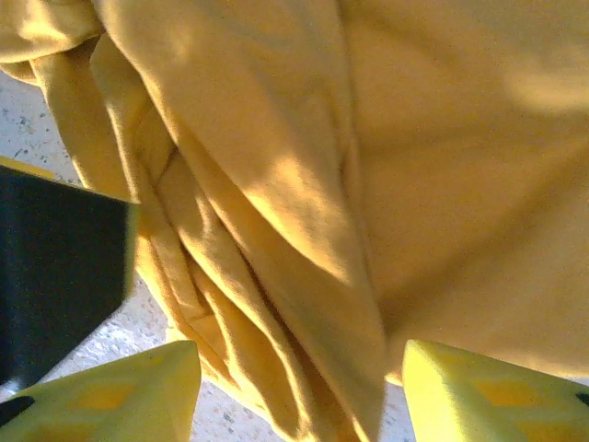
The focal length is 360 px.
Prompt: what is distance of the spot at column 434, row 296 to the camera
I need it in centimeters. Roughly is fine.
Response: ~17 centimeters

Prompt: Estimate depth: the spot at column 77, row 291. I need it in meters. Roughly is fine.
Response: ~0.10 meters

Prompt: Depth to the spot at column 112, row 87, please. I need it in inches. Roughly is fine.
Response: ~6 inches

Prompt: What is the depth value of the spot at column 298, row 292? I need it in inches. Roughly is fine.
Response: ~6 inches

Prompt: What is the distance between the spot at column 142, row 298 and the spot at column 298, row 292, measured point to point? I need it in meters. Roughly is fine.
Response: ~0.09 meters

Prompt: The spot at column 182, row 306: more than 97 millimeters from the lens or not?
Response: Yes

